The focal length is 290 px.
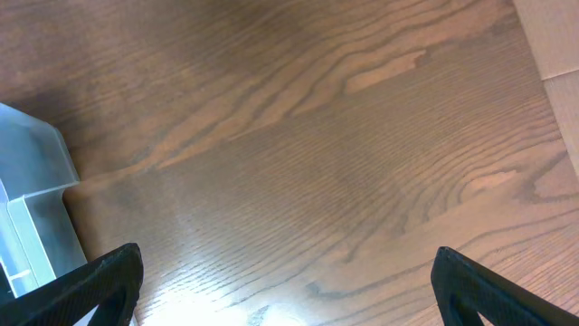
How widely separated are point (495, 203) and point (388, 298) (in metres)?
0.19

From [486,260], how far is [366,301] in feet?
0.55

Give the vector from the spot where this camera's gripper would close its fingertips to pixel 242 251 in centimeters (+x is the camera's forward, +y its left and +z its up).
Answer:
(22.0, 4.8, -6.1)

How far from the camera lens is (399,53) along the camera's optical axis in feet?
1.17

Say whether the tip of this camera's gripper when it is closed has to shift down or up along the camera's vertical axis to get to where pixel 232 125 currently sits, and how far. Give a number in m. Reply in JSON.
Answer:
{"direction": "up", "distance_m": 0.074}

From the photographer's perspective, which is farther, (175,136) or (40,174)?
(175,136)

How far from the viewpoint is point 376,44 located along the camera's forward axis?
0.35 metres

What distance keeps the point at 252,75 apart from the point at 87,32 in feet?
0.56

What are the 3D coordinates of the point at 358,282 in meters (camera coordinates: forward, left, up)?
(0.339, -0.083, -0.139)

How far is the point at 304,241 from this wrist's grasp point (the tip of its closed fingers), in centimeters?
24.0

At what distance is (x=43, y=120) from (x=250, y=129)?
20.0 centimetres

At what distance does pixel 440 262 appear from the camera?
3.62 inches

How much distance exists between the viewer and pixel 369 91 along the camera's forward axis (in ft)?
1.14

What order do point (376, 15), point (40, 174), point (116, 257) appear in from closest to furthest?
point (116, 257) → point (40, 174) → point (376, 15)

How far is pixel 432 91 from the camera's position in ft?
1.19

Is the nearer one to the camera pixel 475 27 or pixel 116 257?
pixel 116 257

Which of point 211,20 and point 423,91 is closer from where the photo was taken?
point 211,20

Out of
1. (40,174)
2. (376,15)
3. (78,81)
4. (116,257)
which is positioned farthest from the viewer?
(376,15)

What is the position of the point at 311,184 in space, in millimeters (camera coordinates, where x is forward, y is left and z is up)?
(331, -28, -25)

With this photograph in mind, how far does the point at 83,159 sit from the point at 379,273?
0.34m

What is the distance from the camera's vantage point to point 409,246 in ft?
1.15

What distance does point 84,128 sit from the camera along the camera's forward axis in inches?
11.39

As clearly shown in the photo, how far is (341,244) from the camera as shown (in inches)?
13.22

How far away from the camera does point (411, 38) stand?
360 millimetres

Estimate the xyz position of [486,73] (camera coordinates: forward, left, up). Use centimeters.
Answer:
(37.9, -26.0, 11.5)

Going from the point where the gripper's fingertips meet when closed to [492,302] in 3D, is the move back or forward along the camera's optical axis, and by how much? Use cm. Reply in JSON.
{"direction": "back", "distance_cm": 2.6}

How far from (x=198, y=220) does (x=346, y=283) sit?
7.16 inches
